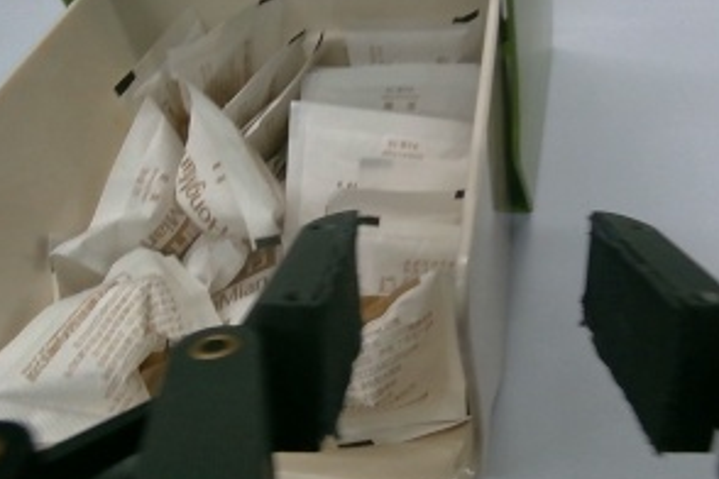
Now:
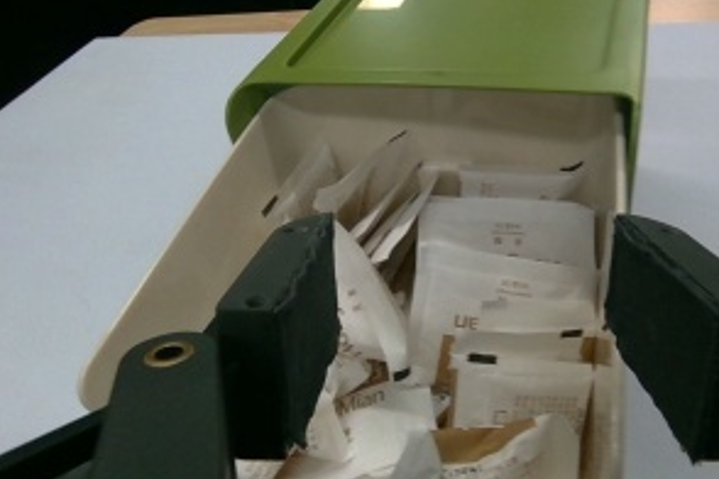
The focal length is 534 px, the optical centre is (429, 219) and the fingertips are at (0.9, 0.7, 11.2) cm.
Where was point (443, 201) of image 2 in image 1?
[330, 71]
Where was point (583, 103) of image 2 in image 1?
out of view
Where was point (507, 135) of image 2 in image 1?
out of view
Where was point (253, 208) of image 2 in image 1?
[102, 86]
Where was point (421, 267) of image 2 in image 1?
[294, 130]
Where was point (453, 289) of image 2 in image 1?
[333, 153]
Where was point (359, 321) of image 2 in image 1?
[222, 192]
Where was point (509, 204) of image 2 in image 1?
[403, 68]
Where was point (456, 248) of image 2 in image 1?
[334, 108]
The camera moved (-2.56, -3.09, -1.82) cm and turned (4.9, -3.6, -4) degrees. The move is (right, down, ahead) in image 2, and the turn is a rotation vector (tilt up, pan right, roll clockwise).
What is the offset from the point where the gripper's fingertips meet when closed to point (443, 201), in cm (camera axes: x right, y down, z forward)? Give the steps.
Match in image 1: (330, 71)
Lens distortion: small
Without the rotation = (330, 71) rotated by (-4.9, 3.6, 4) degrees = (375, 115)
Disparity in y = 115 - 201 = -86 px
Pixels from centre = 115 - 219 = -104 px
Depth = (focal length × move down - pixels from centre × move ahead) / disparity = (534 × (-3.09) - (-104) × (-1.82)) / (-86) = (-1650.06 - 189.28) / (-86) = -1839.34 / (-86) = 21.4 cm
Right of the camera = (x - centre x) × depth / focal length = (443 - 429) × 21.4 / 534 = 0.6 cm
Down from the camera = (y - centre y) × depth / focal length = (201 - 219) × 21.4 / 534 = -0.7 cm
From the fingertips = (right, down, depth) - fingertips = (0.6, -0.7, 21.4) - (0.9, 0.7, 11.2) = (-0.3, -1.4, 10.2) cm
If I closed now, would that point be between the fingertips? no
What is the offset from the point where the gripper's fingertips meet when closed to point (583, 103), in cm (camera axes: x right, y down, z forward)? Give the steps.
Match in image 1: out of view, so can't triangulate
Estimated depth ≈ 18.1 cm
Right of the camera = (x - centre x) × depth / focal length = (583 - 429) × 18.1 / 534 = 5.2 cm
Down from the camera = (y - centre y) × depth / focal length = (103 - 219) × 18.1 / 534 = -3.9 cm
From the fingertips = (right, down, depth) - fingertips = (5.2, -3.9, 18.1) - (0.9, 0.7, 11.2) = (4.3, -4.6, 6.9) cm
If I closed now, would that point be between the fingertips? no
